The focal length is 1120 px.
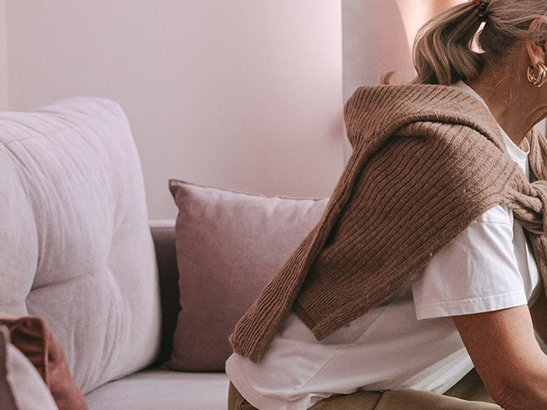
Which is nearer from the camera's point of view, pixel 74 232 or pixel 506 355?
pixel 506 355

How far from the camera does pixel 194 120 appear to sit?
2.80m

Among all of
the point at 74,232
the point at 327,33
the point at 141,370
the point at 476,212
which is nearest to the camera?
the point at 476,212

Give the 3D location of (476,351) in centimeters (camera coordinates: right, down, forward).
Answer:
(25, 18, 135)

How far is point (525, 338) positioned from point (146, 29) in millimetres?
1703

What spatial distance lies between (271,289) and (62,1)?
1514mm

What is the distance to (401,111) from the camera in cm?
140

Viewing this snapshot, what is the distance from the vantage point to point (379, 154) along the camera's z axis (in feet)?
4.68

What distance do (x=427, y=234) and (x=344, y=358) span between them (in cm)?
23

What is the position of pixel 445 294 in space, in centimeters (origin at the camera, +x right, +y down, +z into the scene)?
(21, 11, 134)

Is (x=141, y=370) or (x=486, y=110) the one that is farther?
(x=141, y=370)

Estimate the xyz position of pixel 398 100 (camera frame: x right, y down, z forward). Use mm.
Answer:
(161, -135, 1441)

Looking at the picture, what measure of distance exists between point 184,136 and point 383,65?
22.8 inches

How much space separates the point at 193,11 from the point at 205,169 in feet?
1.27

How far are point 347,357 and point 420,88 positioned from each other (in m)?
0.37

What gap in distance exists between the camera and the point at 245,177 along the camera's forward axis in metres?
2.78

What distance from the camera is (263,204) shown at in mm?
2236

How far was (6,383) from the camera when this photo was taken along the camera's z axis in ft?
2.58

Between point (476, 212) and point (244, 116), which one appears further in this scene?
point (244, 116)

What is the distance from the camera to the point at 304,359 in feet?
4.87

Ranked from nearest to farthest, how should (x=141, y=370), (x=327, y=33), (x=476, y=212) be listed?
(x=476, y=212) → (x=141, y=370) → (x=327, y=33)

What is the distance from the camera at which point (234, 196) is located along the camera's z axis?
2.25 m

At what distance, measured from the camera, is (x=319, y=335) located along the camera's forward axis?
1460 mm
